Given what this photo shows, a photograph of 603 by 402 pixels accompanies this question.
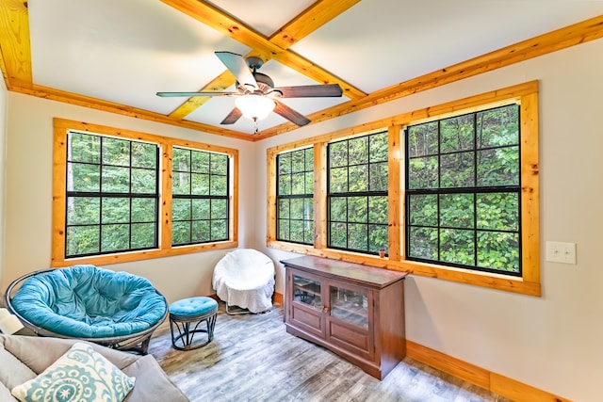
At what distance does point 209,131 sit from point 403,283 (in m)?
3.41

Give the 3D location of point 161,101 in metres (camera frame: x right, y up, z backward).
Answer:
(-1.63, 1.16, -3.06)

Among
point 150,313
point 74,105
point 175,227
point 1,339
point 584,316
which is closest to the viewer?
point 1,339

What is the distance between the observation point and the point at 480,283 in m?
2.23

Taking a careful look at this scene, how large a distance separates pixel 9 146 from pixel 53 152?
313mm

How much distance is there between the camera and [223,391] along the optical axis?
6.97 feet

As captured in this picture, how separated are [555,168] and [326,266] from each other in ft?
7.07

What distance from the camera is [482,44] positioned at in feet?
6.53

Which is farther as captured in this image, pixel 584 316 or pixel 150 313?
pixel 150 313

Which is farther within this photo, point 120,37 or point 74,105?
point 74,105

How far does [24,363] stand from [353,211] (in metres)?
2.93

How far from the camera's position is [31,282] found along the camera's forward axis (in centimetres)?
222

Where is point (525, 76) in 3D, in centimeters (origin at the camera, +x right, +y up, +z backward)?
(176, 98, -206)

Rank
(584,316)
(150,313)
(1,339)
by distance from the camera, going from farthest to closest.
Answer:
(150,313) > (584,316) > (1,339)

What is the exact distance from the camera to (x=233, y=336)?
302 cm

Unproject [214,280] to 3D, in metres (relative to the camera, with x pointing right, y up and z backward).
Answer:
(-1.27, -1.15, -3.81)

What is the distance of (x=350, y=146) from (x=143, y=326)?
9.33 feet

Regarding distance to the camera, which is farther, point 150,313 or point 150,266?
point 150,266

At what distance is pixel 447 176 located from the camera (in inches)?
99.3

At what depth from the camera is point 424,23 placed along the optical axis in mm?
1743

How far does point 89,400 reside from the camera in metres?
1.25

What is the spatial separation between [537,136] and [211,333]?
352cm

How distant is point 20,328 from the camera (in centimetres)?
176
